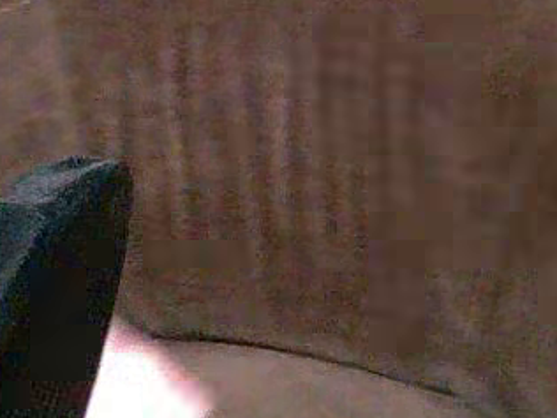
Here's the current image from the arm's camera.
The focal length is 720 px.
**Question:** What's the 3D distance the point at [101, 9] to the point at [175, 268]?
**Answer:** 24.2 cm

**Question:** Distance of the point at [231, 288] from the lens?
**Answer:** 66.0 cm

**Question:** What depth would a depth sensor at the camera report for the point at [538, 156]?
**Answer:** 47.3 cm

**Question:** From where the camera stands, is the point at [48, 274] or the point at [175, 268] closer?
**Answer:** the point at [48, 274]

